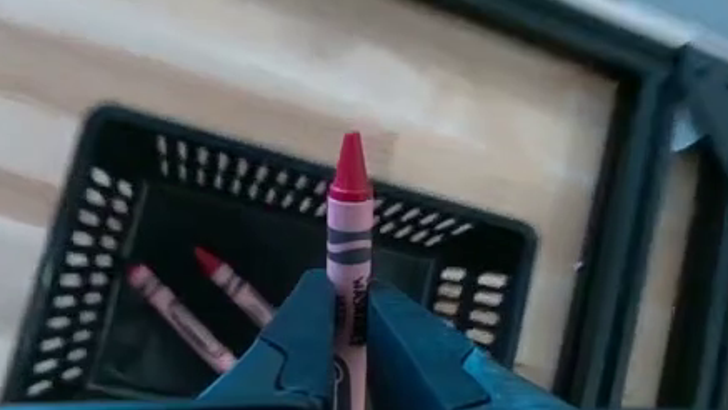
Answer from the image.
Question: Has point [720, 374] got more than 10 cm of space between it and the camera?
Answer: yes

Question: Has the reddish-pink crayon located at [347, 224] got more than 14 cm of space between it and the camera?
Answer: no

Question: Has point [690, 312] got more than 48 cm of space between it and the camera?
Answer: no

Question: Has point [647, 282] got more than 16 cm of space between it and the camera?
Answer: yes

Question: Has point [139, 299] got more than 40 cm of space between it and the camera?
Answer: no

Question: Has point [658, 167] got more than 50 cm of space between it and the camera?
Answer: no

